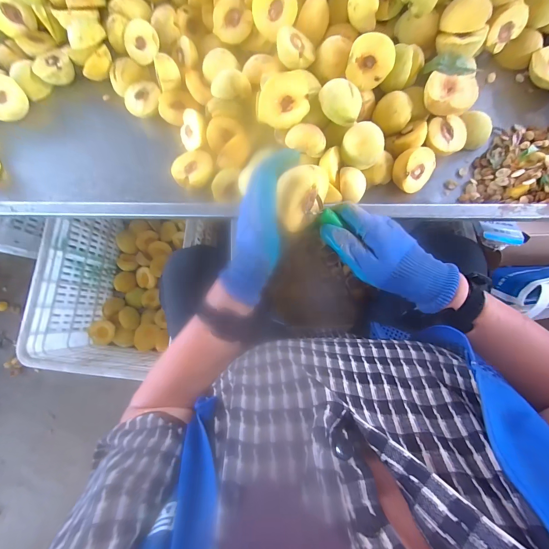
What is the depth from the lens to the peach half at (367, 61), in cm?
44.9
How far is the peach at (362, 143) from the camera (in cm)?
43.5
